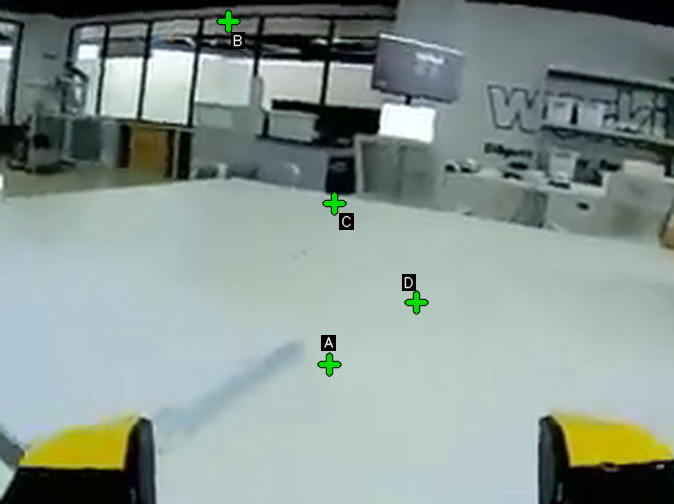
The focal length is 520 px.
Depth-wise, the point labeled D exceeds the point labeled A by sixteen centimetres.
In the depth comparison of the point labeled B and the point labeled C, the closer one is the point labeled C.
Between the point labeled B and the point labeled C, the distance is four hundred ninety-nine centimetres.
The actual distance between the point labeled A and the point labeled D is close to eighteen centimetres.
